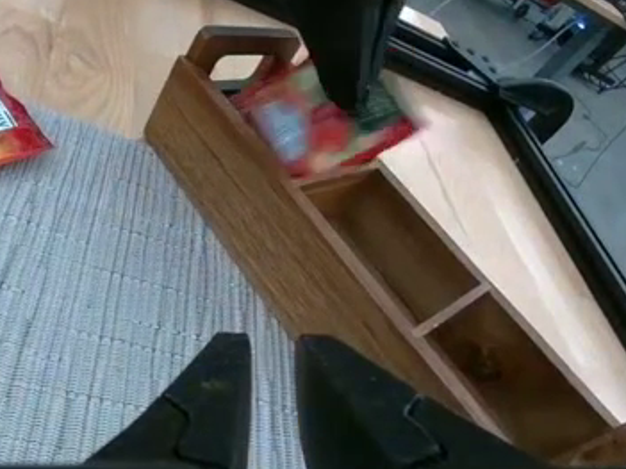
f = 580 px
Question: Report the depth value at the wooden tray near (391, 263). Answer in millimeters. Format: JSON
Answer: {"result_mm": 297}

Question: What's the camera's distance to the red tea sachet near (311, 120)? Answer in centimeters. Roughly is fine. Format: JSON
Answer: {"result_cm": 28}

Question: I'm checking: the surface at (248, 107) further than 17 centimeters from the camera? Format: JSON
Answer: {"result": true}

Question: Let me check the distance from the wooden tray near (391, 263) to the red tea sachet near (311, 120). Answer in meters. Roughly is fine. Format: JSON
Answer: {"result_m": 0.08}

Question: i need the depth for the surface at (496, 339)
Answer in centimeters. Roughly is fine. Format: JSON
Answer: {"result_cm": 27}

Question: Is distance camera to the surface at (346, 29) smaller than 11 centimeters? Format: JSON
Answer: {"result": false}

